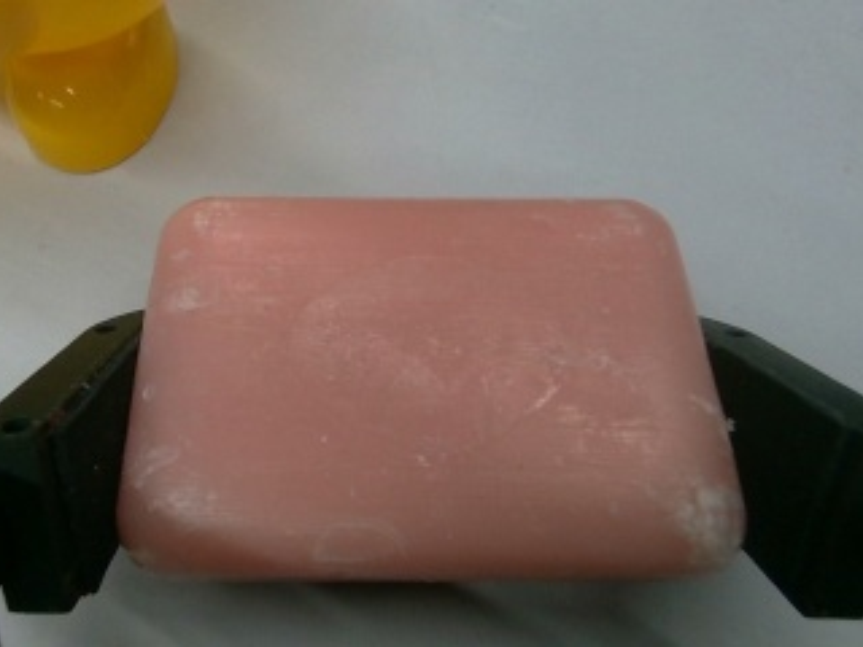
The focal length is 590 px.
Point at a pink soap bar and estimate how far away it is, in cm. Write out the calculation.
Location: (427, 411)
Edges: (136, 389), (713, 389)
Size in pixels = 713 - 136 = 577 px
Actual size: about 6.8 cm
Distance = focal length * actual size / size in pixels = 590 * 6.8 / 577 = 7.0 cm
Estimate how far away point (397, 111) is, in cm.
13.0
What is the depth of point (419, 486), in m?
0.063
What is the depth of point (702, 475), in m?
0.063
